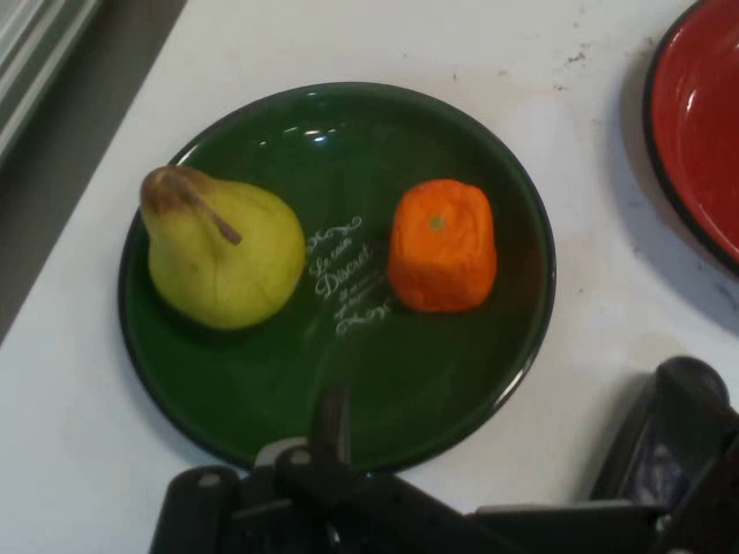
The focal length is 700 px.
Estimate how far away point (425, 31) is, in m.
0.457
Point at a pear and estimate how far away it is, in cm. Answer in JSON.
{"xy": [218, 260], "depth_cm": 32.1}
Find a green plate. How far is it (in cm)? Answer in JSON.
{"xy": [255, 392], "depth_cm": 36.2}
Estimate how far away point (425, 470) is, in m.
0.340
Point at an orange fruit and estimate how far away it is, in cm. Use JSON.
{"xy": [441, 245], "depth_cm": 33.7}
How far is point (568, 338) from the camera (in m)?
0.365
